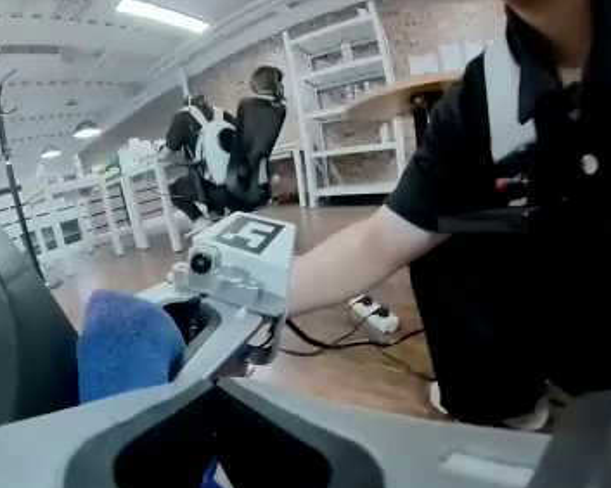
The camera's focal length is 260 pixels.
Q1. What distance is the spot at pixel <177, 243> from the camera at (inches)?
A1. 73.7 inches

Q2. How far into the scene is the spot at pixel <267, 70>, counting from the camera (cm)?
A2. 136.9 centimeters

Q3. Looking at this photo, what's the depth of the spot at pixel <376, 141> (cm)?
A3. 313.4 centimeters

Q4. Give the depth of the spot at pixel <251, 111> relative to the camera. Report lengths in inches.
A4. 55.1 inches

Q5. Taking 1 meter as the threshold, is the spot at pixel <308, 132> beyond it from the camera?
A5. yes

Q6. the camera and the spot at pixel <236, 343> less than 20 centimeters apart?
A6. yes

